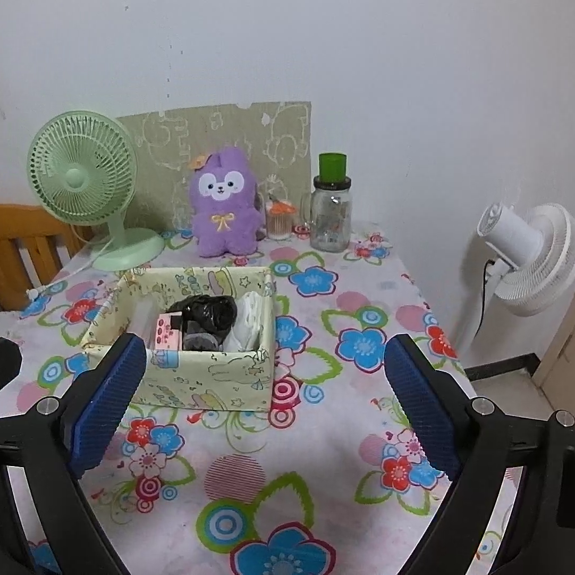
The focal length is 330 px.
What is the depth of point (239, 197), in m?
0.627
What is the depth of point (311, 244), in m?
0.652
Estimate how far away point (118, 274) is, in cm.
59.9
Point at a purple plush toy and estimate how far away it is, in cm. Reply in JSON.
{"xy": [220, 205], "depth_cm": 61.8}
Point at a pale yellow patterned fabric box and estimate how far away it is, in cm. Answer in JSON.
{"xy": [203, 386], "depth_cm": 30.1}
